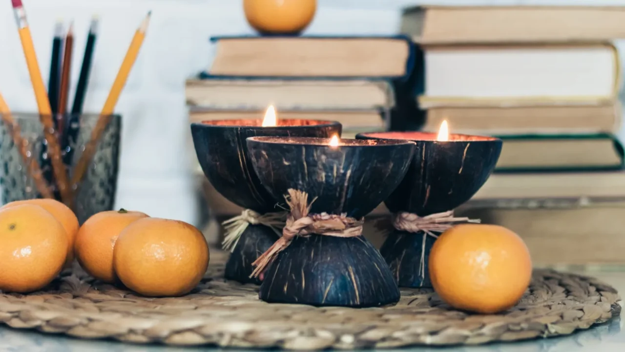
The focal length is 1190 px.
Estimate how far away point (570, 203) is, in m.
0.993
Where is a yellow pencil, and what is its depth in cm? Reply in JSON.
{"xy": [111, 100], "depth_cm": 102.3}
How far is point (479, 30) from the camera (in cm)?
98.6
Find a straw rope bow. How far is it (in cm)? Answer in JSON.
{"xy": [307, 227], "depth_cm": 79.9}
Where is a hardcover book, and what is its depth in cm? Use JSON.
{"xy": [313, 56], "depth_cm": 98.2}
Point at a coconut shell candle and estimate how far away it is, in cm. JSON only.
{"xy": [246, 183], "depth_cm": 86.0}
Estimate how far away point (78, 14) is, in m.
1.129
